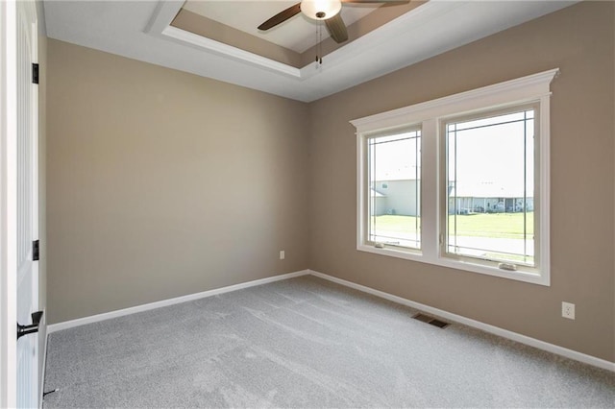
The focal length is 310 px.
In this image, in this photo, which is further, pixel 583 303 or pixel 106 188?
pixel 106 188

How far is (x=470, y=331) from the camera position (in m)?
2.93

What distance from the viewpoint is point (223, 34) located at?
3268 mm

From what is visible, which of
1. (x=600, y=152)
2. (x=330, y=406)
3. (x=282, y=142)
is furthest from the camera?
(x=282, y=142)

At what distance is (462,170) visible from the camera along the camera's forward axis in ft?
10.5

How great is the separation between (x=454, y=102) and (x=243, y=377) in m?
3.08

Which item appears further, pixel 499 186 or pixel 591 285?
pixel 499 186

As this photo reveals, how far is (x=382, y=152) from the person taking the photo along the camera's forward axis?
4.02m

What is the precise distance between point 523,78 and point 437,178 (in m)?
1.12

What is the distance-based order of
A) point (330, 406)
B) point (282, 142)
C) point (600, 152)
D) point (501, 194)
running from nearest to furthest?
point (330, 406) → point (600, 152) → point (501, 194) → point (282, 142)

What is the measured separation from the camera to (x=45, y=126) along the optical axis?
2666 millimetres

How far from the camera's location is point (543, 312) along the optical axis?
2.62 metres

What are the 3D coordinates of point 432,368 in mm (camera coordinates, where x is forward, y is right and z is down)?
(2340, 932, 1218)

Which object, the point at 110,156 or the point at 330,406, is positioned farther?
the point at 110,156

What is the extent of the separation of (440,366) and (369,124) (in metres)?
2.75

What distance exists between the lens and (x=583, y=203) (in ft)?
7.89

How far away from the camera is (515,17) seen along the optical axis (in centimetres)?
262

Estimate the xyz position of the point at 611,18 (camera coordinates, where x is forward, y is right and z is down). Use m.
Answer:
(2.26, 2.18, -1.34)

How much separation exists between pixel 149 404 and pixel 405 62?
12.4 ft

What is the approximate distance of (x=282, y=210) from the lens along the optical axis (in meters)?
4.68

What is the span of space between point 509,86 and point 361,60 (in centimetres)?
145

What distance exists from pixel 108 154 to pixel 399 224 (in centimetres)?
331

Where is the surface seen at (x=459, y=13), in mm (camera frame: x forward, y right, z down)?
(2561, 1239, -1552)
